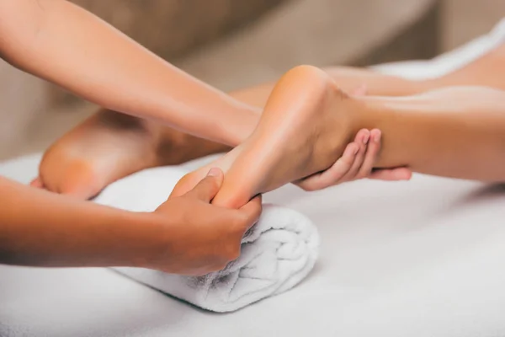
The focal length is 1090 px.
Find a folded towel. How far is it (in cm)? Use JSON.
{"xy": [243, 275], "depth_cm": 135.3}
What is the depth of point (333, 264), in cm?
145.2
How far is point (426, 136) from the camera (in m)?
1.424
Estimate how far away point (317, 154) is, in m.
1.377
